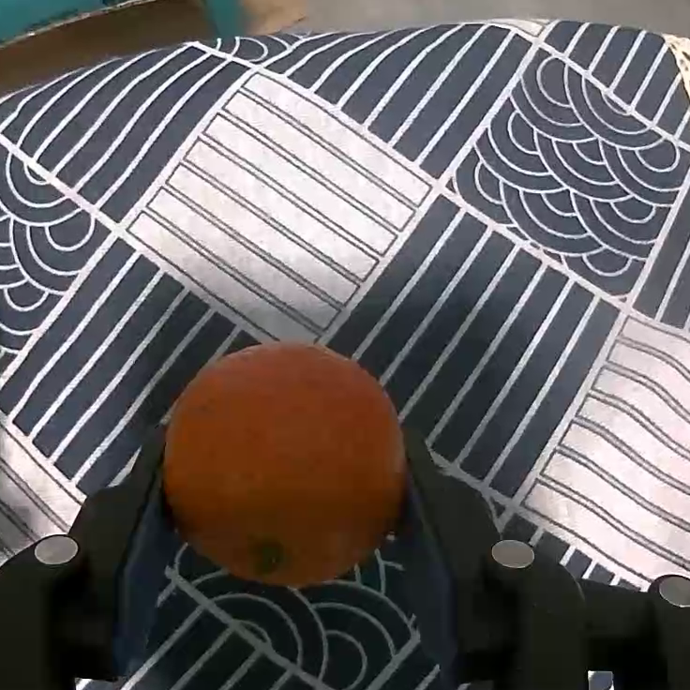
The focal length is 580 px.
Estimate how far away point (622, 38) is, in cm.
18.0
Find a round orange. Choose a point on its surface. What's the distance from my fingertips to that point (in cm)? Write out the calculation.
Where the fingertips would meet: at (287, 458), depth ≈ 12.9 cm
Round orange: at (284, 460), depth ≈ 8.8 cm
Ahead = object depth - fingertip depth = 8.8 - 12.9 = -4.1 cm
Right of the fingertips ≈ -0.1 cm
Down from the fingertips ≈ -1.1 cm
Distance = √(ahead² + right² + down²) = √((-4.1)² + (-0.1)² + (-1.1)²) = 4.2 cm
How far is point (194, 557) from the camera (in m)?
0.15
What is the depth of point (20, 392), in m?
0.17
